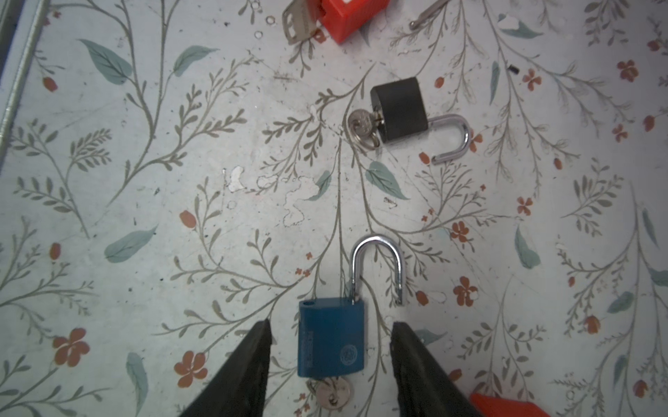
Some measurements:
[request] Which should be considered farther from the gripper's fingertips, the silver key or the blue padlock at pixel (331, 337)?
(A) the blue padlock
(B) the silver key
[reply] B
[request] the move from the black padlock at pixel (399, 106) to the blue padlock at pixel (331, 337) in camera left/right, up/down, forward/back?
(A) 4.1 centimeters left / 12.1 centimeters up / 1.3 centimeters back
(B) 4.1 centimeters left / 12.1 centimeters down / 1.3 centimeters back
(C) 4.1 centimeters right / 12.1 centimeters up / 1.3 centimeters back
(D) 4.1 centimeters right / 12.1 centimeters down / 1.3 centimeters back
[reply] B
